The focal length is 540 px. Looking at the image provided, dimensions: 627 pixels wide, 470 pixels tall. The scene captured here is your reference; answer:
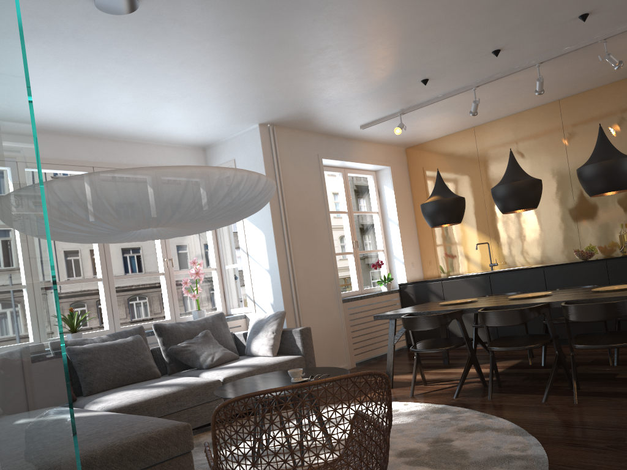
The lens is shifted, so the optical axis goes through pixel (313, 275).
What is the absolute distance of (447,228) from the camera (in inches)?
294

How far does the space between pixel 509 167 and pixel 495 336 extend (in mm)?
2493

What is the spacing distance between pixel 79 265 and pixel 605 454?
53679 mm

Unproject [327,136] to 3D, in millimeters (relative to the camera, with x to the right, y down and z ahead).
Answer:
(173, -1672, 6514)

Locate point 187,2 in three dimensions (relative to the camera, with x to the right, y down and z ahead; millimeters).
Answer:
(-744, -1610, 3185)

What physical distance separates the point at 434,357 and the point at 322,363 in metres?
1.34

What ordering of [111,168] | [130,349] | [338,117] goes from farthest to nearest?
[338,117] > [111,168] > [130,349]

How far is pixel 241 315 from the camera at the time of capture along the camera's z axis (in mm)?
6036

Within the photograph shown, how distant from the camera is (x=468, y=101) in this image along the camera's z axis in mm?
5929

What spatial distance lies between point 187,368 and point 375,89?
3144mm

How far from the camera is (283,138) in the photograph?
19.5 feet

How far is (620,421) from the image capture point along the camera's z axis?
3.15 m

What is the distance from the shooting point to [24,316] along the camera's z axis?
129cm

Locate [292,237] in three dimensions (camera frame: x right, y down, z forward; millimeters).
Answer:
(-229, -411, 5868)

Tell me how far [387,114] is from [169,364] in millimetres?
3519

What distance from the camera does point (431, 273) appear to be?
25.2 ft

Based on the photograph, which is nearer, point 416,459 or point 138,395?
point 416,459

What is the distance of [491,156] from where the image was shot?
6.95 metres

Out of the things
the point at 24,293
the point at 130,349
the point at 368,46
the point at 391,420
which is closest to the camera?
the point at 24,293

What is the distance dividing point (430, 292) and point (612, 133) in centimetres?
272

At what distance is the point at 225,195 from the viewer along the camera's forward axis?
2.63m

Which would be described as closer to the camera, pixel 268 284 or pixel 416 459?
pixel 416 459

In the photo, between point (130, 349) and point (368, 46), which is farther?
point (130, 349)
